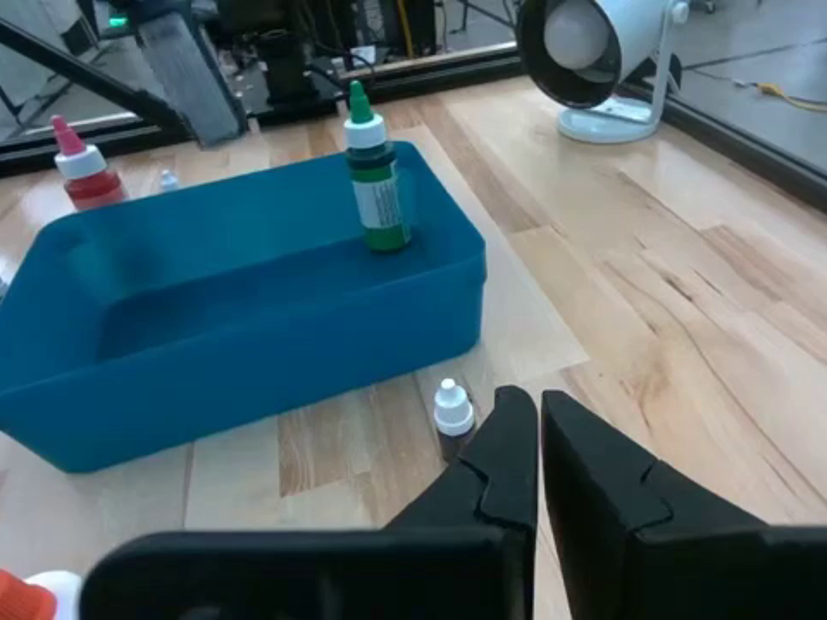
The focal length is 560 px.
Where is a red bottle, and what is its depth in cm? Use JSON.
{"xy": [95, 190], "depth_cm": 39.3}
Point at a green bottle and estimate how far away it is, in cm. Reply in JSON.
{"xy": [371, 155], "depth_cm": 37.8}
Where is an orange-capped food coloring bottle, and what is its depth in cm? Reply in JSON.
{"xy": [0, 591], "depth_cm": 11.9}
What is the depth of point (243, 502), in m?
0.27
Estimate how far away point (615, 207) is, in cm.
44.9
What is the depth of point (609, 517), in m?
0.06
